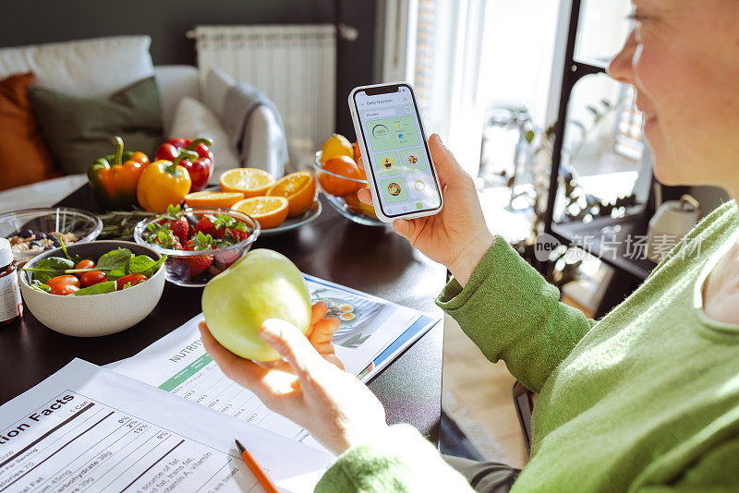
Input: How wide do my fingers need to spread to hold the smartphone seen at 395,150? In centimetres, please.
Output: about 7.9 cm
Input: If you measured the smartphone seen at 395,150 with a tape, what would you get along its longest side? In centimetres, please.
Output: about 16.0 cm
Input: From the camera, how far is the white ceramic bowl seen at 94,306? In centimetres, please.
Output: about 92.3 cm
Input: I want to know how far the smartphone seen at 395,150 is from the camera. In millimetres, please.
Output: about 1033 mm
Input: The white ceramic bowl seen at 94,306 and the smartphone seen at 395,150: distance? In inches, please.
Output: about 14.9 in
